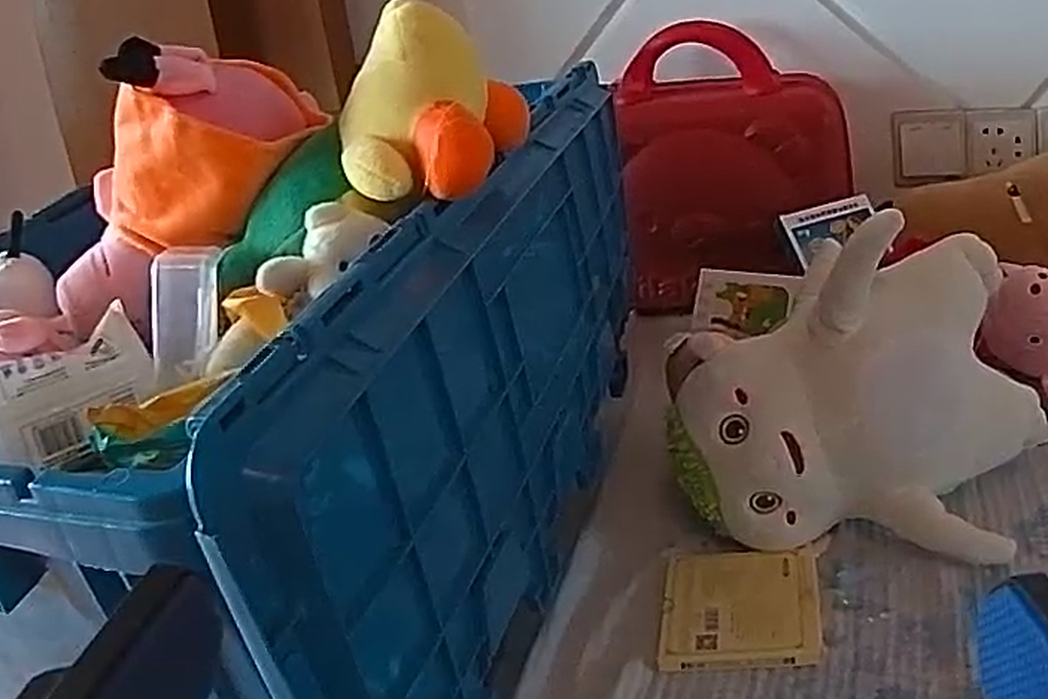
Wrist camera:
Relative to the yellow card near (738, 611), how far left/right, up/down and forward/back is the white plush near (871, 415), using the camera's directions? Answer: right: 8.5 cm, then up: 12.7 cm, then forward: 0.3 cm
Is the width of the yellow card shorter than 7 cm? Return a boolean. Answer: false
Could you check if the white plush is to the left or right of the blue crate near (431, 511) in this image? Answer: right
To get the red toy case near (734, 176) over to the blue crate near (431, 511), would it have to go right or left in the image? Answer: left
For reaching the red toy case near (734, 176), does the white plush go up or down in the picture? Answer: up
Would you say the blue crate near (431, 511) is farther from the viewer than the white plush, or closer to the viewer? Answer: closer
